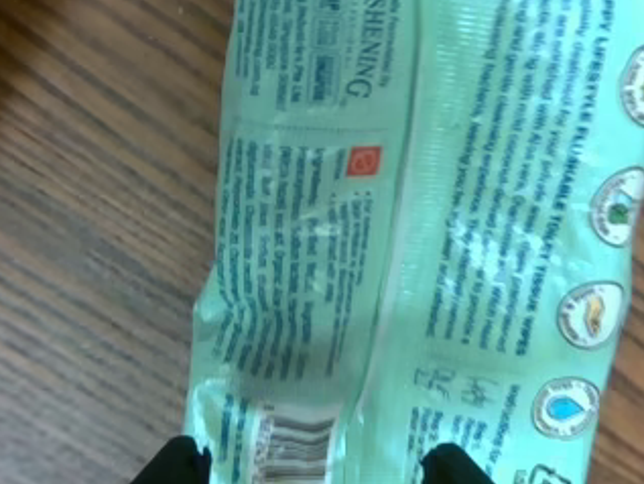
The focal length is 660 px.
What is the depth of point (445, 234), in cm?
10.3
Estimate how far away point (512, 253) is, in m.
0.103
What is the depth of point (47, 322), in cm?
12.9
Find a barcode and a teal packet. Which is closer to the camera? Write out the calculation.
Barcode: pixel (291, 452), depth ≈ 11.6 cm
Teal packet: pixel (458, 31), depth ≈ 9.0 cm
Comparison: 9.0 < 11.6
Closer: teal packet
